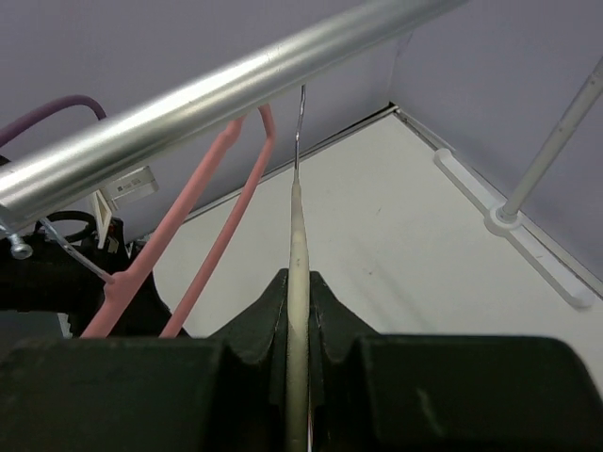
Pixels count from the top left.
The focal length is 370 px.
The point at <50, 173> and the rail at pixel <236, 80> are 7.6 cm apart.
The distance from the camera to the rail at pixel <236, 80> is 14.9 cm.
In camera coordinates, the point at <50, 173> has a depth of 12.4 cm.
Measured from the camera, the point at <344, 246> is 68.9 cm away.
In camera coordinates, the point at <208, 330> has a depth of 62.3 cm.
